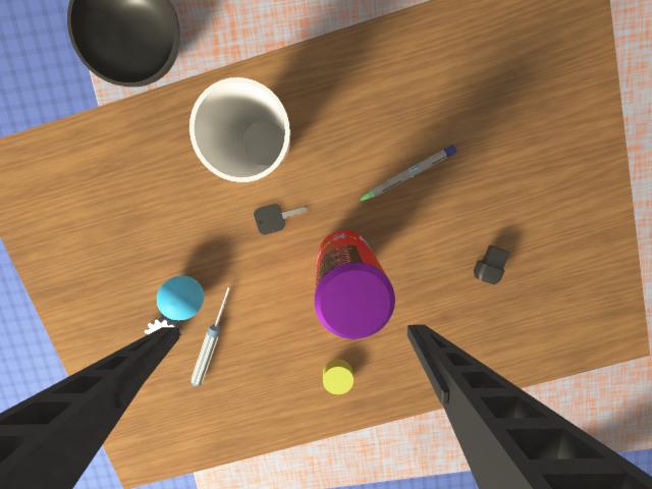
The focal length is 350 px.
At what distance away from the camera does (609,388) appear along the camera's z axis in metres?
0.390

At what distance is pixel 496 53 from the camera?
0.320 m

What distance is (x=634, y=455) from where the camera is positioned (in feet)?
4.422

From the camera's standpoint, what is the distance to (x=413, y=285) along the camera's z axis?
364mm

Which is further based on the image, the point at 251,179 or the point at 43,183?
the point at 43,183

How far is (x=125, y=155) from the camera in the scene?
1.104 ft

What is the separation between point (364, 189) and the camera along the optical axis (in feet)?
1.129

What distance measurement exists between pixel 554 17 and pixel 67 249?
20.07 inches

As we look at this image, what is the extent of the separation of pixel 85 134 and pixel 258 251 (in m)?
0.195

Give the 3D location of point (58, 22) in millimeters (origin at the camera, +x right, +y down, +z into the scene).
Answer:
(-786, -651, 1035)

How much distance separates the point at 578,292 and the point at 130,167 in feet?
1.536

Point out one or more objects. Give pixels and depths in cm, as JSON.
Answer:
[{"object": "cap", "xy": [337, 377], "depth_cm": 36.8}, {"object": "can", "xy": [351, 287], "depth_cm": 22.4}, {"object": "pen", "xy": [410, 172], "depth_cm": 33.3}, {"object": "screwdriver", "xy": [208, 347], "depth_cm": 36.4}, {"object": "plug", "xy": [491, 265], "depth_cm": 34.4}, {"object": "key", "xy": [273, 218], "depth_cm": 34.6}]

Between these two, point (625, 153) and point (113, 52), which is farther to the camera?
point (625, 153)

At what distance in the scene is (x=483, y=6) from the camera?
31.2 centimetres

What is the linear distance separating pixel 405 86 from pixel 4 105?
4.371ft

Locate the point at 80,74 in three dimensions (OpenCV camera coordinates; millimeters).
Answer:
(-741, -513, 1064)

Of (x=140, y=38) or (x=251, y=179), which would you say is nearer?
(x=251, y=179)

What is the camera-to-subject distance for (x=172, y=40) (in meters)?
0.308
